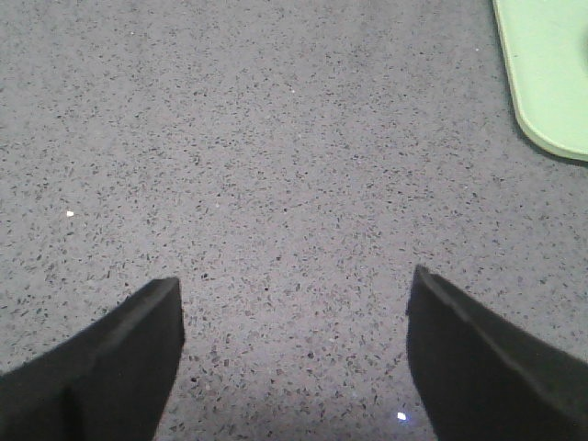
[request] Let me check the distance from the spot at (317, 113) to the spot at (540, 37). Use centimeters. Return JSON.
[reply] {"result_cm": 23.4}
[request] Estimate the true distance between the spot at (571, 40) and the spot at (184, 235). Use centimeters. Return JSON.
[reply] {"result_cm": 37.9}
[request] Please report the distance between the lens and the spot at (571, 40). Use centimeters. Return JSON.
[reply] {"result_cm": 40.3}
[request] Need depth of the spot at (317, 113) from the camera. Use centimeters. Return JSON.
[reply] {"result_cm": 31.8}
[request] If you measured straight from the spot at (534, 287) to the spot at (378, 79) with a ruler, what would you get? Use centimeters. Return JSON.
[reply] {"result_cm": 18.4}
[request] i need the depth for the spot at (378, 79)
Use centimeters. Return JSON.
[reply] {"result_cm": 34.7}
[request] How much more distant from the viewpoint is the spot at (540, 37) than the spot at (534, 287)? Use centimeters. Return JSON.
[reply] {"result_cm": 15.0}
